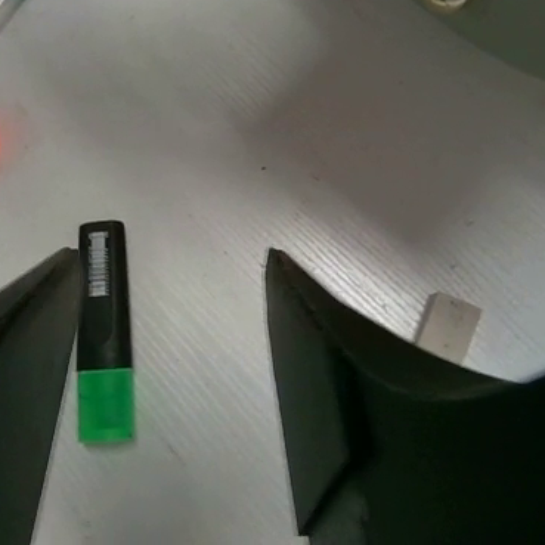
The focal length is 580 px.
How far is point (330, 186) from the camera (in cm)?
29.2
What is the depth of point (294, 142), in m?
0.301
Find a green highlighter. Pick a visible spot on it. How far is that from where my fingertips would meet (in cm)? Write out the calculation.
Where the fingertips would meet: at (172, 263), depth ≈ 14.9 cm
Green highlighter: at (105, 361), depth ≈ 27.1 cm
Ahead = object depth - fingertip depth = 27.1 - 14.9 = 12.2 cm
Right of the fingertips ≈ -3.7 cm
Down from the fingertips ≈ 5.9 cm
Total distance = √(ahead² + right² + down²) = √(12.2² + (-3.7)² + 5.9²) = 14.0 cm
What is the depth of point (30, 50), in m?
0.339
